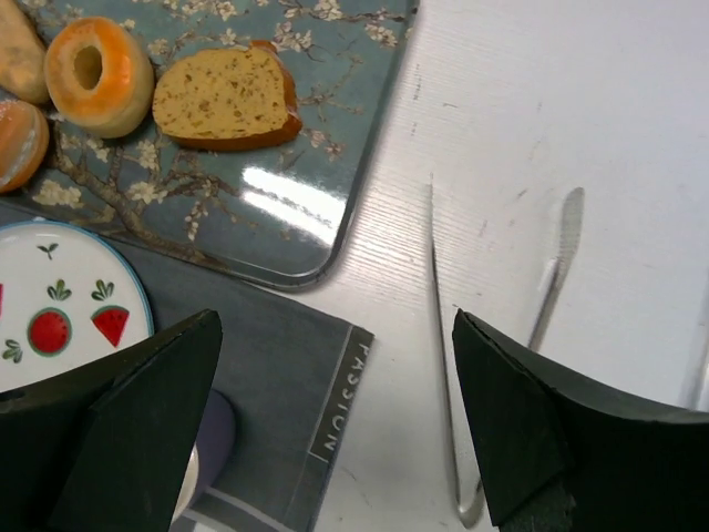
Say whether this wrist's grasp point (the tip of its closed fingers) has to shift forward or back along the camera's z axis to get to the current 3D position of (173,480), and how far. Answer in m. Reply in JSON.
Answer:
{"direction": "back", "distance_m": 0.038}

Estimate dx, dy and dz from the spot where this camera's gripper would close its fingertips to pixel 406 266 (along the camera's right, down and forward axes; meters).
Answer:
(0.049, -0.022, 0.213)

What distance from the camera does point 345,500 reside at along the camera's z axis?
1.141ft

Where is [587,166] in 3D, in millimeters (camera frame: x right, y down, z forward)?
(196, -89, 363)

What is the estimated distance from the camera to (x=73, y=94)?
1.131 feet

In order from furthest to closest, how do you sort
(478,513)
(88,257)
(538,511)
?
(88,257) → (478,513) → (538,511)

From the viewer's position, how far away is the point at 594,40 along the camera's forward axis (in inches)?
14.68

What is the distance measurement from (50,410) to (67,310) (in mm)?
359

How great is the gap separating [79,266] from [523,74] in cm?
41.6

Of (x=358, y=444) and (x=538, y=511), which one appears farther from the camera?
(x=358, y=444)

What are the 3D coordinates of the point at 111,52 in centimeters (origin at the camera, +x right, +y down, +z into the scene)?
(-19.5, -17.6, 34.4)

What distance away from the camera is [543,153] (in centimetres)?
36.6

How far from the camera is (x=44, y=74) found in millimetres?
350

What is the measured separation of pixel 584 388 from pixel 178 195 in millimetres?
362

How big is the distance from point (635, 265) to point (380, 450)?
258 millimetres

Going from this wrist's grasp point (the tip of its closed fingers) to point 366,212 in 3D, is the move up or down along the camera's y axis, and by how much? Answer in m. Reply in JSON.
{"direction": "up", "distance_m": 0.068}

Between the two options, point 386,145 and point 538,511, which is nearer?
point 538,511

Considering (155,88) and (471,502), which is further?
(155,88)

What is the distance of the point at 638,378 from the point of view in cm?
34.4

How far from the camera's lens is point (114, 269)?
1.190 ft

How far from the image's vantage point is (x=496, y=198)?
1.194 ft

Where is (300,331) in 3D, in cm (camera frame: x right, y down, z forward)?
(-4.3, 4.8, 34.8)

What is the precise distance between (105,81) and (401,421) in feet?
1.186

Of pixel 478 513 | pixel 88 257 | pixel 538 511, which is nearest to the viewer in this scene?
pixel 538 511

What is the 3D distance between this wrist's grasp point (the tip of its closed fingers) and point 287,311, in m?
0.206

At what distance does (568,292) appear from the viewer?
35.4cm

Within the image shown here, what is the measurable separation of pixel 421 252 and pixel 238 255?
0.154m
